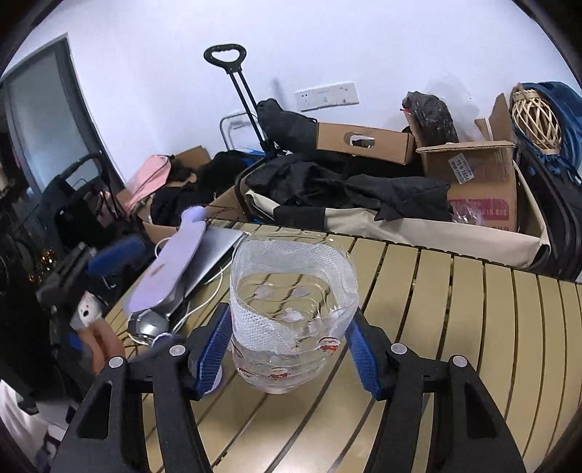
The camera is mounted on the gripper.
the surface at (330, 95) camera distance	0.699 m
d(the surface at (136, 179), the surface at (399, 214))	1.580 m
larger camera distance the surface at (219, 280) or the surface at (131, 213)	the surface at (131, 213)
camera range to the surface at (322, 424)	0.188 m
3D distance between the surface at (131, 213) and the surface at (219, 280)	1.114 m
